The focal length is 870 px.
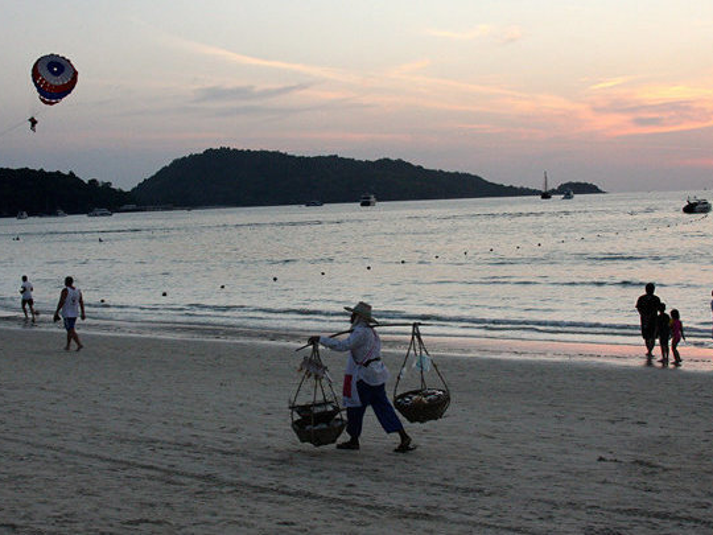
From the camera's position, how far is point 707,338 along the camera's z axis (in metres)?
20.2

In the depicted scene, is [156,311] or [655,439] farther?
[156,311]

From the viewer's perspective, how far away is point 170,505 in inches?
270

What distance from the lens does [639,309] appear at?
16.3m

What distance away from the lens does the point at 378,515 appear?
6.70 metres

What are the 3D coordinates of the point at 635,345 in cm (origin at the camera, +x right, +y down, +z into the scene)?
(608, 170, 1930)

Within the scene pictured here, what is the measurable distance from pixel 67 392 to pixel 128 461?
176 inches

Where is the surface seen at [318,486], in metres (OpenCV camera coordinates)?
(-0.33, 1.89, 7.52)

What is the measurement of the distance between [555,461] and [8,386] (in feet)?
26.9

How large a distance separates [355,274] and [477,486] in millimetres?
41911

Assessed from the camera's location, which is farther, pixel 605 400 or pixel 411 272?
pixel 411 272

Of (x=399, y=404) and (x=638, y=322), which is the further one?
(x=638, y=322)

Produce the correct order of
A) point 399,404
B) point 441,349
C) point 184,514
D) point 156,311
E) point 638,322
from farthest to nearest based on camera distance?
point 156,311, point 638,322, point 441,349, point 399,404, point 184,514

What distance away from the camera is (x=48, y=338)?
67.4ft

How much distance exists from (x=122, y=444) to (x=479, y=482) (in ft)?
12.3

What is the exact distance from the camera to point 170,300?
36461 mm

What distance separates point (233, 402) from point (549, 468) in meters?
5.07

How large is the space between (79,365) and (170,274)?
38564mm

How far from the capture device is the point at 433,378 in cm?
1465

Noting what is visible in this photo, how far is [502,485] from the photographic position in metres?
7.63

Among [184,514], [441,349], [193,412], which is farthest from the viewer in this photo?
[441,349]

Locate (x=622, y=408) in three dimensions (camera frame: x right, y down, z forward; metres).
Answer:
(3.50, 1.86, 11.66)

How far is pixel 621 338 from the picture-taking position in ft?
68.4
